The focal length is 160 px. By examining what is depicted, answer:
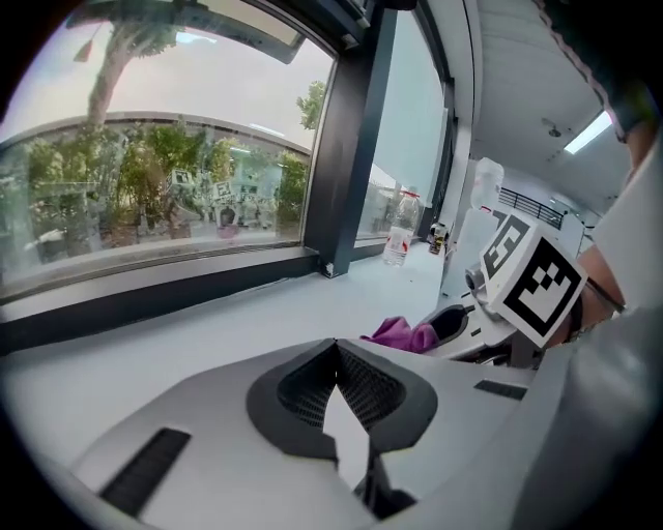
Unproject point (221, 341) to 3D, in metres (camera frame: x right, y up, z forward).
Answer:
(-0.143, -0.100, 0.164)

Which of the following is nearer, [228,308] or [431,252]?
[228,308]

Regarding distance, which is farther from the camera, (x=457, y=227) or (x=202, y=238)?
(x=457, y=227)

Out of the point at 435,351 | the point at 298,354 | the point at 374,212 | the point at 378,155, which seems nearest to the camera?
the point at 298,354

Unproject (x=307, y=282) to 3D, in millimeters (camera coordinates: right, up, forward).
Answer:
(-57, -42, 344)

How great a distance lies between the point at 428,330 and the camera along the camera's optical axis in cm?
13.8

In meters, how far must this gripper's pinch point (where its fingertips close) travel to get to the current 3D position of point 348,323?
0.154

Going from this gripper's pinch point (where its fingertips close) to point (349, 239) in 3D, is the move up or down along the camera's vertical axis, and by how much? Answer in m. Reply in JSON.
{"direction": "up", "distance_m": 0.111}

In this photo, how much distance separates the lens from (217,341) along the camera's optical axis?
0.161 meters

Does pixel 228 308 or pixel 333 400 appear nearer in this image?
pixel 333 400

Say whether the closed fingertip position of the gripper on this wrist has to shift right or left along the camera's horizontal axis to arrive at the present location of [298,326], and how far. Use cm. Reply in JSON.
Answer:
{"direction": "left", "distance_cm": 5.9}

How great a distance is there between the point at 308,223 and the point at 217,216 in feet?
0.693

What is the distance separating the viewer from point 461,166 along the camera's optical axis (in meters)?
1.770

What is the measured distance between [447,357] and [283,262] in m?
0.295

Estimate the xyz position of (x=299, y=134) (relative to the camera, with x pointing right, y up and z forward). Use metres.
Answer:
(-0.077, 0.307, 0.305)

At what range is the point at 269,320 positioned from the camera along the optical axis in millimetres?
220

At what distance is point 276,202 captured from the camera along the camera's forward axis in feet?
1.121

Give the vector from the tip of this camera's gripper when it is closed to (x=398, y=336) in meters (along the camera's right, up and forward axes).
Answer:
(0.070, -0.034, 0.057)

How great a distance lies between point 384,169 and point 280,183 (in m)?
0.527

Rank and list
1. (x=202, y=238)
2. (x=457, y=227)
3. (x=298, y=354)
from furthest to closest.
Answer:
(x=457, y=227)
(x=202, y=238)
(x=298, y=354)

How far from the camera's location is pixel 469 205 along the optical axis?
6.161 feet

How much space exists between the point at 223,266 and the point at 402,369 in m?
0.277

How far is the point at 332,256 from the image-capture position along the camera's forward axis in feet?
1.179

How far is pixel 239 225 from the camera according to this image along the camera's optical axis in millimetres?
300

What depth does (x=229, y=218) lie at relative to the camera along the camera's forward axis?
279mm

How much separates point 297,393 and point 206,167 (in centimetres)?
35.0

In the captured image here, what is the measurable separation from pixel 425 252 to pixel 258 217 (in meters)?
1.103
